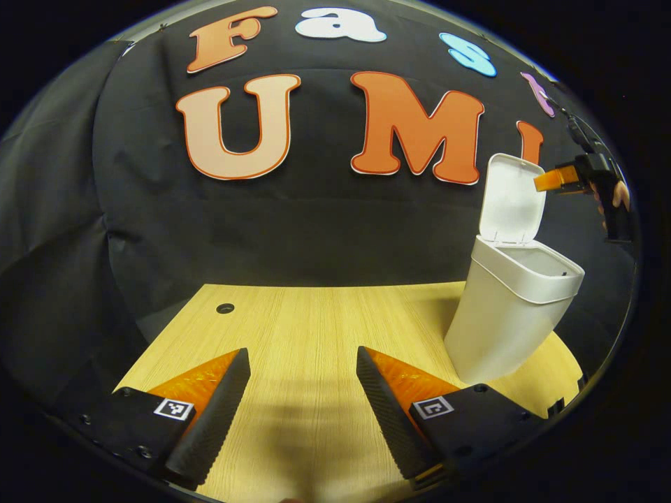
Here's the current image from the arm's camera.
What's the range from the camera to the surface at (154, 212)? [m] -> ~0.456 m
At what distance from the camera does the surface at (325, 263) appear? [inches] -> ~23.8 in
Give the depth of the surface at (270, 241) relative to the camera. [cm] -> ~55.6 cm
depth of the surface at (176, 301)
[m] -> ~0.569 m
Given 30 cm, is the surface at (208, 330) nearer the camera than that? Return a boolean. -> False
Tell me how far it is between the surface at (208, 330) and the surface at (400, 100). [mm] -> ~789 mm
